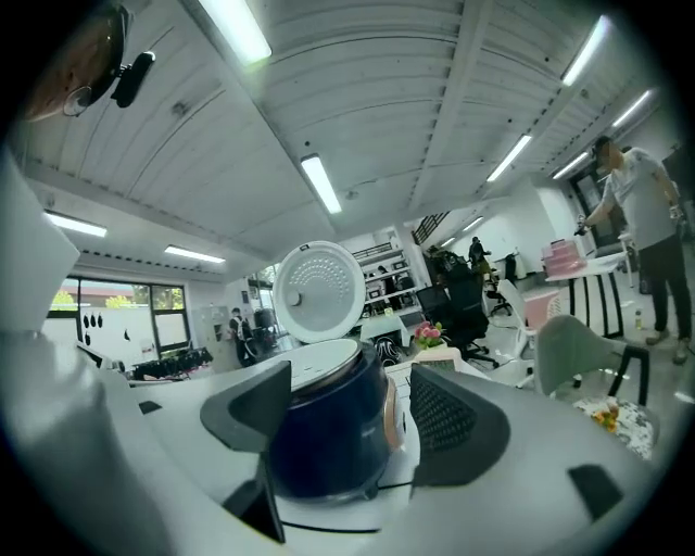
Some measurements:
front-most of point (390, 152), point (368, 185) = point (390, 152)
camera depth of point (320, 321) (feet) = 1.3
d(point (390, 152), point (404, 344)) (feet) = 9.4
point (358, 245) vs point (404, 344) closest = point (404, 344)
camera depth of point (395, 273) (feet) = 10.8
